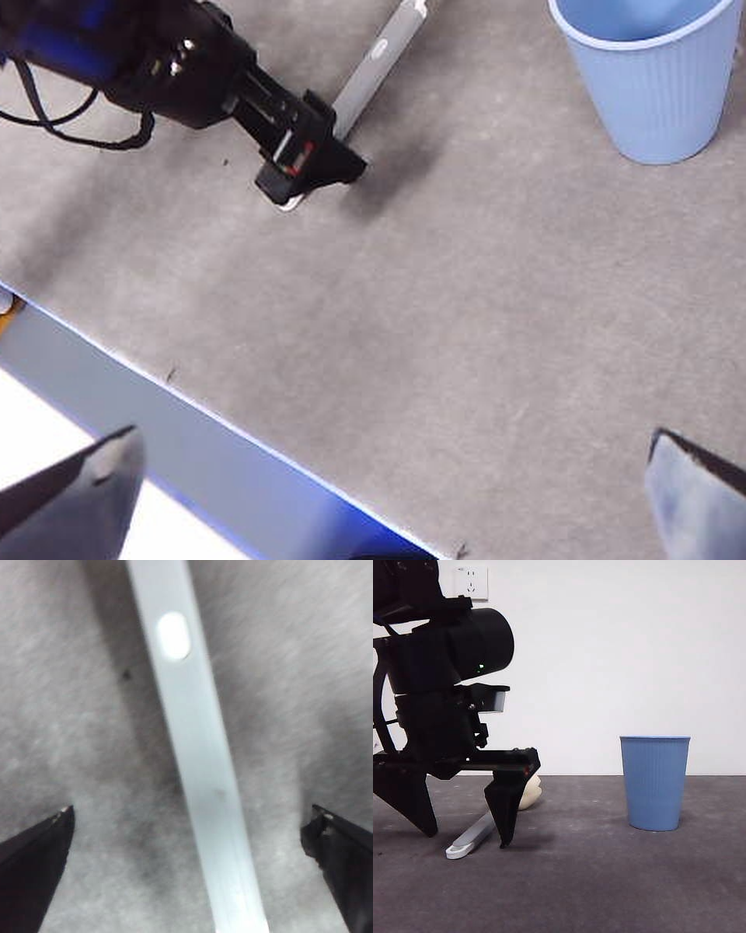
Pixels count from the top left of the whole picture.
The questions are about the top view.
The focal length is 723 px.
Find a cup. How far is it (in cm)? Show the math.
Location: (654, 44)
Opposite edges: (568, 44), (736, 44)
Apparent size = 736 - 568 = 168 px
Physical size ≈ 7.3 cm
Distance = focal length × physical size / apparent size = 723 × 7.3 / 168 = 31.4 cm
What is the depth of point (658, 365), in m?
0.342
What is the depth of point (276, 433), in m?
0.406
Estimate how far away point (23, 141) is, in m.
0.616
